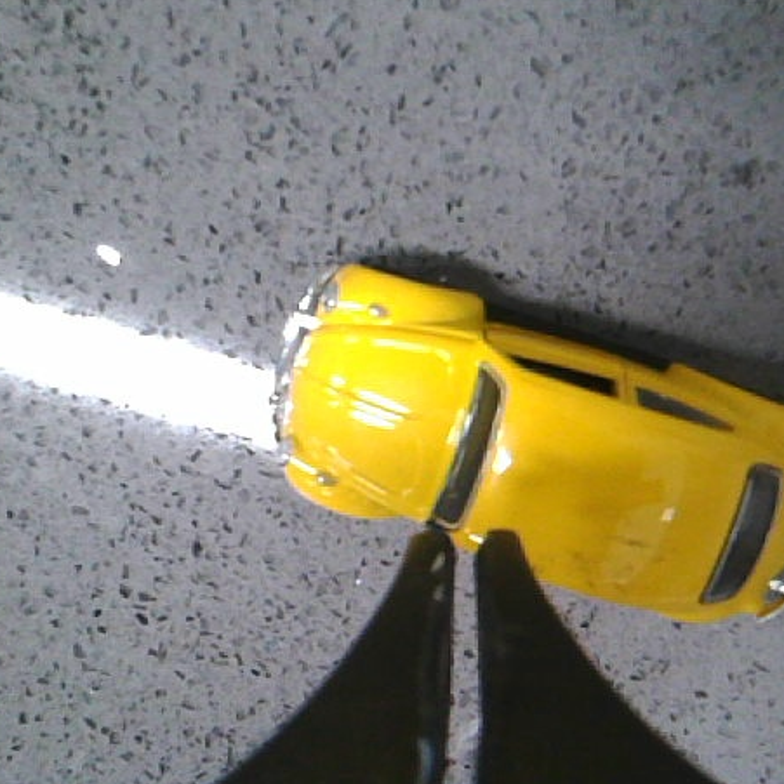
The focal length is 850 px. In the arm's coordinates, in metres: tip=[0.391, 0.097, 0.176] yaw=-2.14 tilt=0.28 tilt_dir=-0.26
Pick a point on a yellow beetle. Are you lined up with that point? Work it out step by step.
Yellow beetle: pixel (661, 489)
Spot straight below the gripper: (476, 524)
Error right in the picture ≈ 0.032 m
Error up in the picture ≈ 0.006 m
Picture right, in the arm's axes = (cos(yaw), sin(yaw)) = (cos(-2.14), sin(-2.14)) = (-0.539, -0.842)
Picture up, in the arm's axes = (-sin(yaw), cos(yaw)) = (0.842, -0.539)
Move = error right × picture right + error up × picture up = 0.032 × (-0.539, -0.842) + 0.006 × (0.842, -0.539) = (-0.012, -0.030) m
New position = tip + move = (0.391, 0.097) + (-0.012, -0.030) = (0.379, 0.067) m
Length of the move = √((-0.012)² + (-0.030)²) = 0.032 m
Lined up (within 0.02 m)? 0.032 ≥ 0.02, so no
